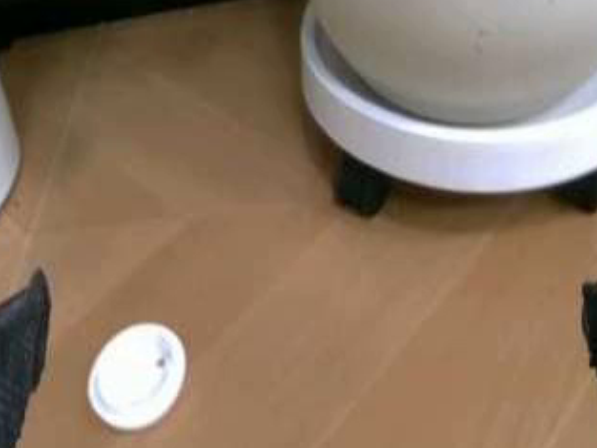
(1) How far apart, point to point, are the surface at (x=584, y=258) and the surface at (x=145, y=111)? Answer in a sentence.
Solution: The distance from the surface at (x=584, y=258) to the surface at (x=145, y=111) is 0.592 m.
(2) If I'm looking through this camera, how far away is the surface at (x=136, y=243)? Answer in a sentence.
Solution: The surface at (x=136, y=243) appears at a camera distance of 0.725 m.
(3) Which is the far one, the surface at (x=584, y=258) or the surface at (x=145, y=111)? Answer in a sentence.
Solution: In this photo, of the surface at (x=584, y=258) and the surface at (x=145, y=111), the more distant one is the surface at (x=145, y=111).
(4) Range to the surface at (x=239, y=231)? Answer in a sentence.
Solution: From where the picture was taken, the surface at (x=239, y=231) is about 0.719 m away.
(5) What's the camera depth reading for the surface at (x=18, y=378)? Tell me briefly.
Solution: The depth of the surface at (x=18, y=378) is 0.105 m.
